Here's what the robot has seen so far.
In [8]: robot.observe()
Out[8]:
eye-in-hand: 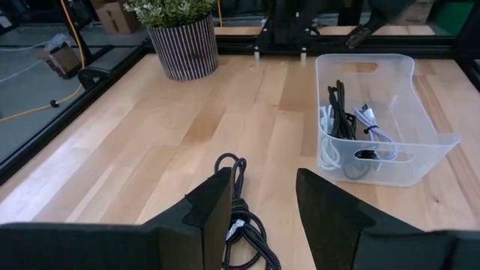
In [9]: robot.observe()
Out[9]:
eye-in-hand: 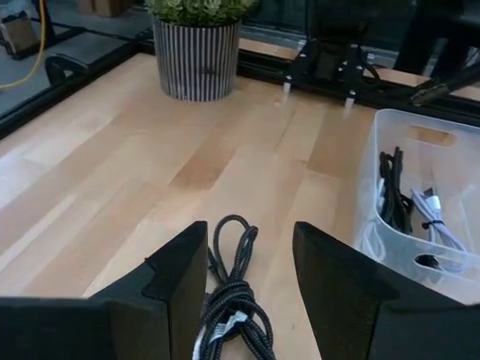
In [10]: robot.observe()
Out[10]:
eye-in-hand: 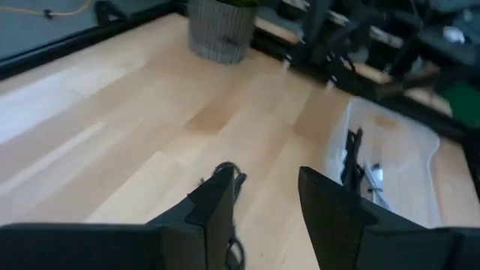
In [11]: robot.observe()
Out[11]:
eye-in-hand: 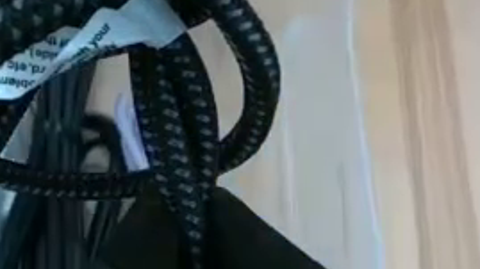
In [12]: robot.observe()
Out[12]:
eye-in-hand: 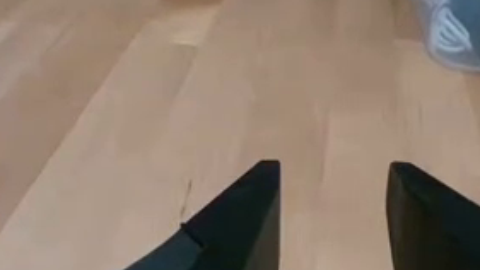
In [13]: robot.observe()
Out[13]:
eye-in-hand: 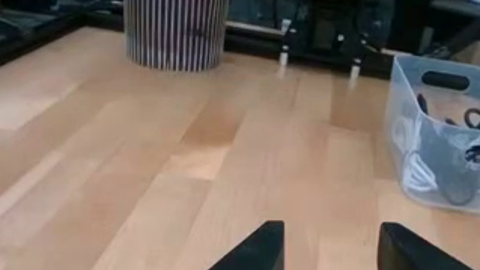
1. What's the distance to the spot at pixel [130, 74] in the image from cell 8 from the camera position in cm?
59.0
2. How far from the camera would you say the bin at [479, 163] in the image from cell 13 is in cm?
38.8
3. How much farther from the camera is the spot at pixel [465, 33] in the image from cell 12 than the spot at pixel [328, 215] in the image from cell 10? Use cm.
30.6
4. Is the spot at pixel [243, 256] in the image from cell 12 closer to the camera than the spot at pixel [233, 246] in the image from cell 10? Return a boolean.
true
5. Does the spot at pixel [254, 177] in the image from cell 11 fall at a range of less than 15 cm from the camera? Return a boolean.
false
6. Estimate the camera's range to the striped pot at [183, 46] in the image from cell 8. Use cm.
48.3
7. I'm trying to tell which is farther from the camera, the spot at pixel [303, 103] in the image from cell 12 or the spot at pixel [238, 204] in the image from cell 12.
spot at pixel [303, 103] in the image from cell 12
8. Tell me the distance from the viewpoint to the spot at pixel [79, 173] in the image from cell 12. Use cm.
29.0
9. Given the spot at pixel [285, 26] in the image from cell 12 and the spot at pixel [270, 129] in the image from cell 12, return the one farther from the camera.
spot at pixel [285, 26] in the image from cell 12
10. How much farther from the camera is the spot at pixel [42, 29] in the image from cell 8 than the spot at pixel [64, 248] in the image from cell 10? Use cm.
411.7
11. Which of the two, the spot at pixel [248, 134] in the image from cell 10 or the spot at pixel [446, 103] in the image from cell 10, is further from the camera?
spot at pixel [446, 103] in the image from cell 10
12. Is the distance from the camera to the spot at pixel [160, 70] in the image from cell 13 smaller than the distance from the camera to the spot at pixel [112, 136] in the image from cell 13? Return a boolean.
false
